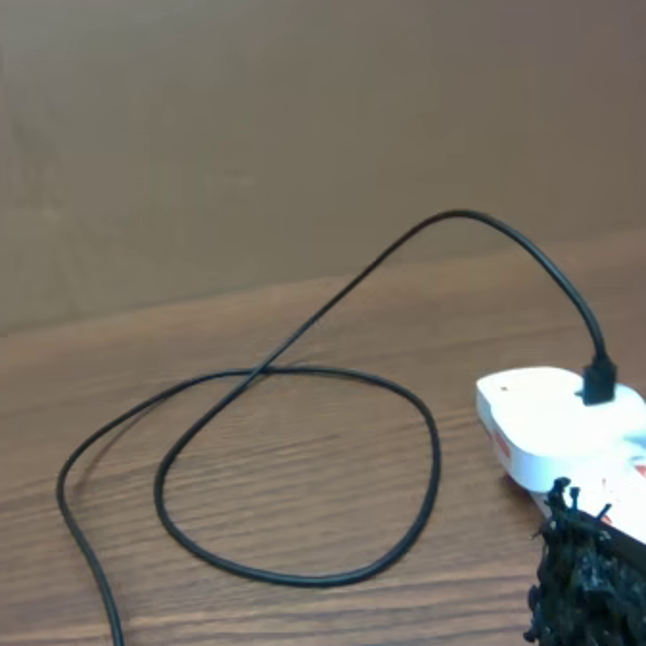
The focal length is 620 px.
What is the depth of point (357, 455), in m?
0.39
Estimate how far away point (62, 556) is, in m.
0.36
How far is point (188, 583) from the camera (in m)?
0.32
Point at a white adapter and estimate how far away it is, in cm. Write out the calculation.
Pixel: (562, 438)
Edge pixels: (493, 441), (639, 395)
Apparent size = sqrt((639 - 493)**2 + (441 - 395)**2) = 153 px
True size ~ 7.1 cm
Depth = focal length * true size / apparent size = 620 * 7.1 / 153 = 28.8 cm
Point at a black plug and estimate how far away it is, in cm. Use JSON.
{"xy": [600, 374], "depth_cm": 29.2}
